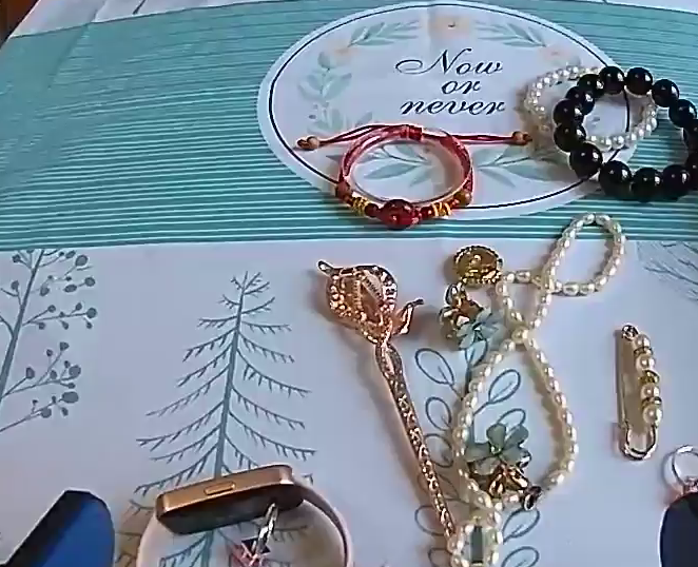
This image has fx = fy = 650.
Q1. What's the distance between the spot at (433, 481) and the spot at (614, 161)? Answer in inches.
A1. roughly 6.5 inches

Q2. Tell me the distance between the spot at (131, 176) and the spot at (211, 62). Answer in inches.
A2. roughly 4.2 inches

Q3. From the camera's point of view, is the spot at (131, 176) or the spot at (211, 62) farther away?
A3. the spot at (211, 62)

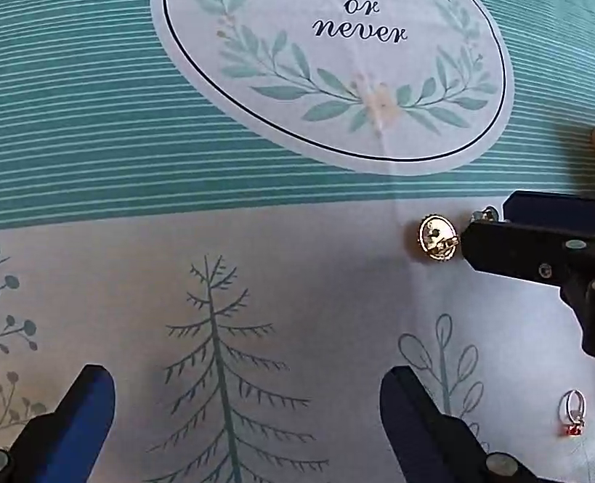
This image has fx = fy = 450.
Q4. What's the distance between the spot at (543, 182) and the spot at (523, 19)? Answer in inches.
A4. roughly 5.4 inches

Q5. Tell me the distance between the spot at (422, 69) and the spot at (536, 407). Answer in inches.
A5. roughly 6.7 inches

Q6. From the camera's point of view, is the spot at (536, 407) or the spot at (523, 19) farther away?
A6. the spot at (523, 19)

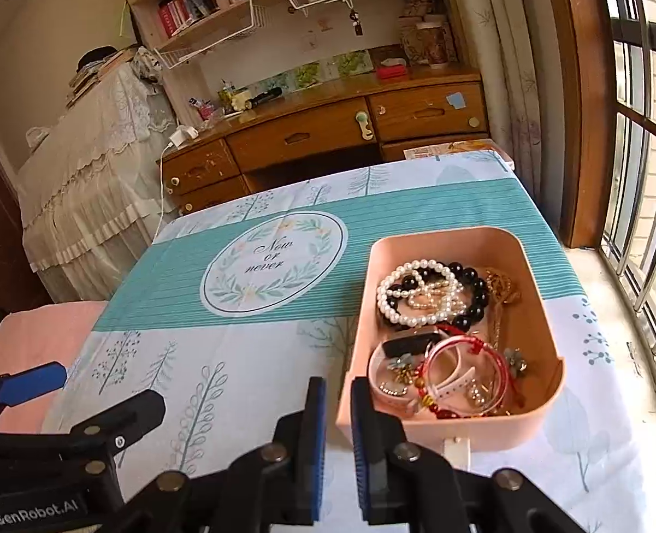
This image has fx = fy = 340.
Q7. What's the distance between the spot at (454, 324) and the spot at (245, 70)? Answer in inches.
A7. roughly 61.8 inches

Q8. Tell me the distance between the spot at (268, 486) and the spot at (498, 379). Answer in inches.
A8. roughly 7.1 inches

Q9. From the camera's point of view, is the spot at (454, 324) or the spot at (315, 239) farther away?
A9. the spot at (315, 239)

